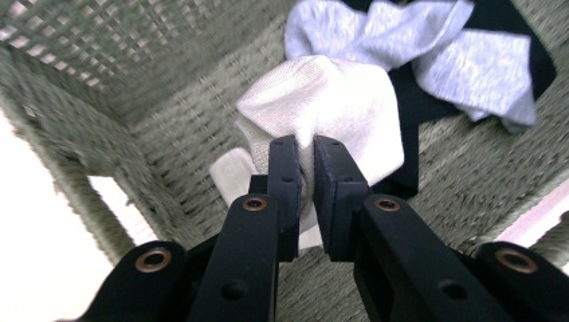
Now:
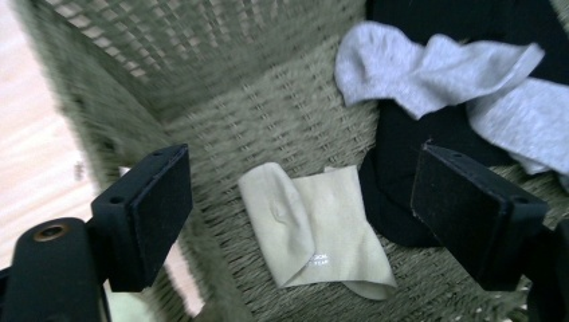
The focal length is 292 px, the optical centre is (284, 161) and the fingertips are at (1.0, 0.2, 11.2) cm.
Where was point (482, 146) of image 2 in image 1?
[430, 102]
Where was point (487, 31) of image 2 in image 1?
out of view
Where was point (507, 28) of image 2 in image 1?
out of view
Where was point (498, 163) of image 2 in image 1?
[447, 114]
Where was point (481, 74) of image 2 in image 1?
[419, 33]
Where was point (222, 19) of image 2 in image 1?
[165, 16]
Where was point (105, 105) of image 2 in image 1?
[62, 121]
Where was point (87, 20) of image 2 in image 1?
[26, 39]
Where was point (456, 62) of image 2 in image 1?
[397, 25]
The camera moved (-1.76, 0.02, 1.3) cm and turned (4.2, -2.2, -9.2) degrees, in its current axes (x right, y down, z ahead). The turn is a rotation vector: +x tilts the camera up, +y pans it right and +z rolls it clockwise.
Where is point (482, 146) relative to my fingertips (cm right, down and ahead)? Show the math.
Same point in image 1: (430, 102)
Lens distortion: small
Corrected for the turn = (430, 102) rotated by (-4.2, 2.2, 9.2) degrees = (449, 148)
Disparity in x = 449 - 482 = -33 px
Pixels from centre = 449 - 284 = 165 px
Depth = (focal length * move right - pixels from centre * move ahead) / disparity = (292 * (-1.76) - 165 * 1.3) / (-33) = (-513.92 - 214.5) / (-33) = -728.42 / (-33) = 22.1 cm
Right of the camera = (x - centre x) * depth / focal length = (482 - 284) * 22.1 / 292 = 15.0 cm
Down from the camera = (y - centre y) * depth / focal length = (146 - 161) * 22.1 / 292 = -1.1 cm
Offset = (right, down, depth) - fingertips = (15.0, -1.1, 22.1) - (1.0, 0.2, 11.2) = (14.0, -1.3, 10.9) cm
Is that point where the fingertips would close? no
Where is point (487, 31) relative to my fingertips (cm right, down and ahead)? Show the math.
Same point in image 1: out of view, so can't triangulate
Depth by eye: about 23.1 cm
Right of the camera: about 16.2 cm
Down from the camera: about -10.4 cm
Offset = (right, down, depth) - fingertips = (16.2, -10.4, 23.1) - (1.0, 0.2, 11.2) = (15.2, -10.6, 11.9) cm
Is that point where the fingertips would close? no
